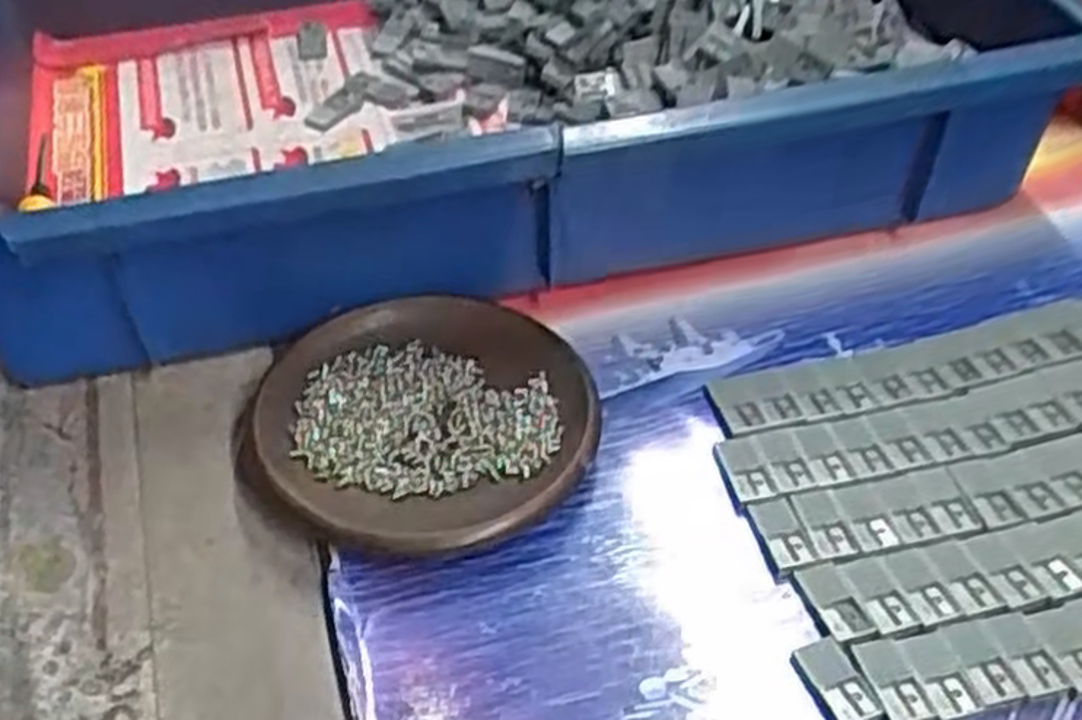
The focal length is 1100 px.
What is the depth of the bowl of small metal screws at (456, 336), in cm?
36.8
